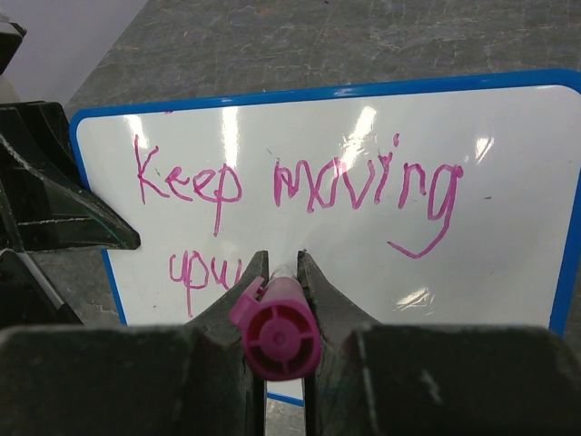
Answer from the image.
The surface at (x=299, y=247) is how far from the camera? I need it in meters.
0.211m.
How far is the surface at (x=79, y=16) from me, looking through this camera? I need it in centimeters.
59.8cm.
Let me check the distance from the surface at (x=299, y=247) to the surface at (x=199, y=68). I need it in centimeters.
36.5cm.
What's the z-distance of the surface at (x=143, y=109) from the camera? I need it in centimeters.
22.0cm.
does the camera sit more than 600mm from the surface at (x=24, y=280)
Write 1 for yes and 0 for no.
0
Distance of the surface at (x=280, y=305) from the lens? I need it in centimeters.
7.4cm.
